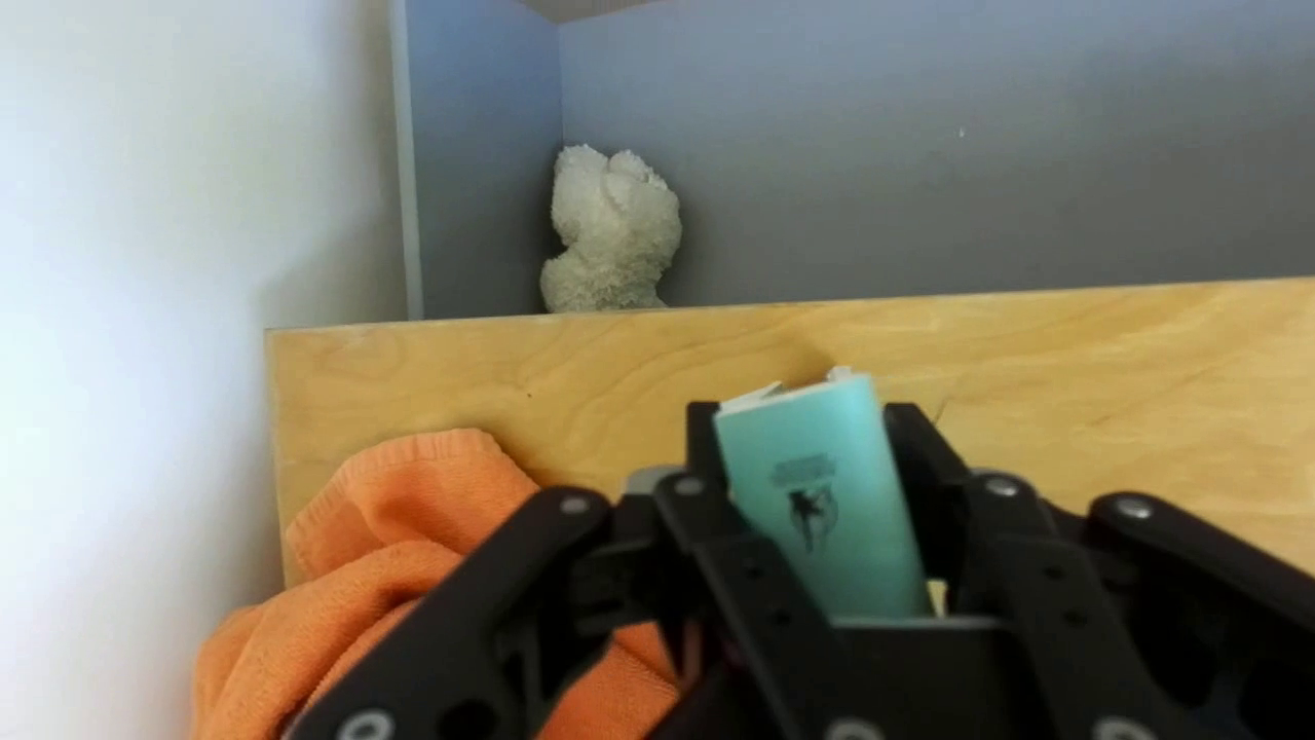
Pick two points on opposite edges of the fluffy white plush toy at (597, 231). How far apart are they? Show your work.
True span ≈ 8.8 cm
Opposite edges: (551, 226), (680, 242)
Span in the image = √((680 - 551)² + (242 - 226)²) = 130 px
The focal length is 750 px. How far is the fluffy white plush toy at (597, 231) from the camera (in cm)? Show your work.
Distance from the camera = focal length × true span / span in the image = 750 × 8.8 / 130 = 50.8 cm
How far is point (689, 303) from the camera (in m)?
0.542
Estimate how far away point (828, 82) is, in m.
0.486
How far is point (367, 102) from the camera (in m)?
0.527
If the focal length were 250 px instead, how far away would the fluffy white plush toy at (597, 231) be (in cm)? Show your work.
Distance from the camera = focal length × true span / span in the image = 250 × 8.8 / 130 = 16.9 cm
